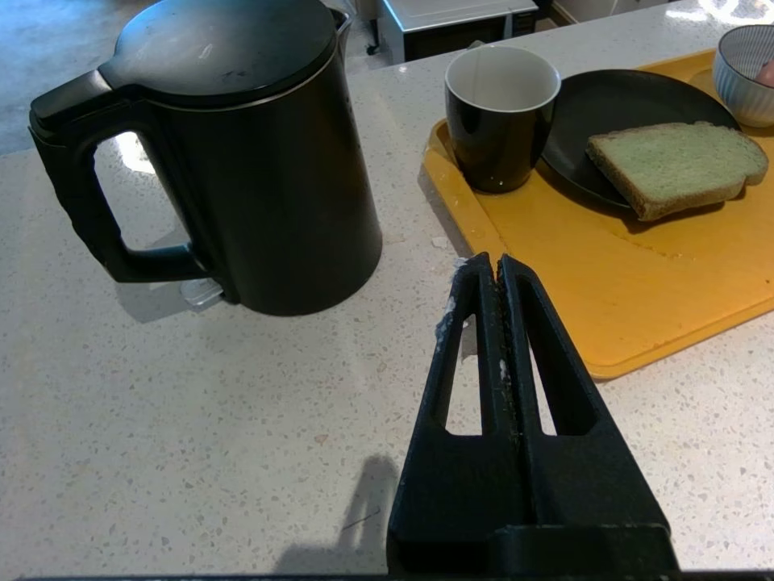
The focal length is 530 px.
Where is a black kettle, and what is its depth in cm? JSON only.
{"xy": [252, 162], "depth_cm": 28.6}
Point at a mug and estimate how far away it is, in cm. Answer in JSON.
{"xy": [501, 113], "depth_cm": 38.6}
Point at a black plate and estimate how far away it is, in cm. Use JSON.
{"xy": [615, 104], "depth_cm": 53.3}
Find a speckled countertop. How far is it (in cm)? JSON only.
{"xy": [171, 420], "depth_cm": 35.1}
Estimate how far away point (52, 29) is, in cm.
211.2
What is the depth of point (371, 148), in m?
0.511
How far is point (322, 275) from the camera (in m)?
0.377
